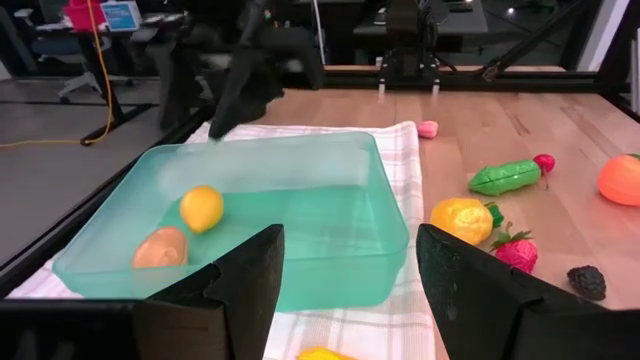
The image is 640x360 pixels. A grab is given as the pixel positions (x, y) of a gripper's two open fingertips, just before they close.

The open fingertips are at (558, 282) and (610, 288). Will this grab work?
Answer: Yes

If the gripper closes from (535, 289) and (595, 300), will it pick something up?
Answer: No

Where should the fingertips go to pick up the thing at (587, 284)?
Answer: [[558, 284], [608, 285]]

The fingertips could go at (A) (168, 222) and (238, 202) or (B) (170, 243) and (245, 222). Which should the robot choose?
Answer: A

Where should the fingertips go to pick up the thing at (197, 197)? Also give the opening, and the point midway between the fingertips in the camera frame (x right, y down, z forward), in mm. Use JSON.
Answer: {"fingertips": [[167, 238], [240, 198]], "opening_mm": 85, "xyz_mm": [-124, 36, 342]}

